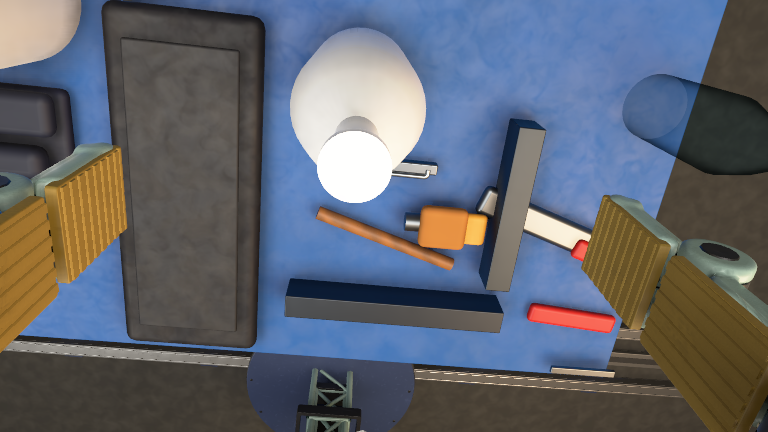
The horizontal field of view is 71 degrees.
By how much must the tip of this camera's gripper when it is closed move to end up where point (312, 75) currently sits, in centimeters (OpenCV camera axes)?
(-6.4, -13.6, 33.0)

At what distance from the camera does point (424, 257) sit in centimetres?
89.3

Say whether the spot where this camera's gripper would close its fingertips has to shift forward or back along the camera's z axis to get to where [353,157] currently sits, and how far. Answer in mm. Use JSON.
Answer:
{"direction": "forward", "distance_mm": 195}

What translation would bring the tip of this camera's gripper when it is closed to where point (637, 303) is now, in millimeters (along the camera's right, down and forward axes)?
(90, 31, -28)

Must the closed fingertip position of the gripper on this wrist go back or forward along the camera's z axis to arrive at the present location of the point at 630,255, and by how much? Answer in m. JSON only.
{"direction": "back", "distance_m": 0.023}

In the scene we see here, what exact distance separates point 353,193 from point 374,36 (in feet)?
1.018

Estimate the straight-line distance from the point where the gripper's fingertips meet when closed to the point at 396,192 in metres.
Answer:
0.667

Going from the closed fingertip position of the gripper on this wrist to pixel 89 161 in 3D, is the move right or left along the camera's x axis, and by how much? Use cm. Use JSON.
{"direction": "left", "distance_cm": 8.8}

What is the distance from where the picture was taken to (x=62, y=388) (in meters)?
1.875

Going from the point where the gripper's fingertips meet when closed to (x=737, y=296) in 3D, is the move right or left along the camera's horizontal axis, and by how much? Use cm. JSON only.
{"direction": "right", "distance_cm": 9.9}

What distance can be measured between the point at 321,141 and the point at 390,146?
0.064 metres

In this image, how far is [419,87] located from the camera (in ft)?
1.886

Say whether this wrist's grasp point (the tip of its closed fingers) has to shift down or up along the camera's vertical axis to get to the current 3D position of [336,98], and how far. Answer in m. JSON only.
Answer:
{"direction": "up", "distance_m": 0.104}

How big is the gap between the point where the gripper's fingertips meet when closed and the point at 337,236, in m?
0.696

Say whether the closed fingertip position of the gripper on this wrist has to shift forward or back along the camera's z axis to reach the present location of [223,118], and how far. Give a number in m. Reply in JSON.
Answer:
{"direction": "forward", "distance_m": 0.568}

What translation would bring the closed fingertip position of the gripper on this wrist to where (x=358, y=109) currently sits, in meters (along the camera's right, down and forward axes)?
(-0.016, -0.092, 0.277)

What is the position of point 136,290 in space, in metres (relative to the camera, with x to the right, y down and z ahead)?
(-0.404, 0.122, 0.884)

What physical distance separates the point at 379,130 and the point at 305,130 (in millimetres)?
77

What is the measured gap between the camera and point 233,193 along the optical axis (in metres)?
0.817

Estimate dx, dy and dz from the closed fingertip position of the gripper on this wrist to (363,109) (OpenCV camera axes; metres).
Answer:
(-0.011, -0.093, 0.278)
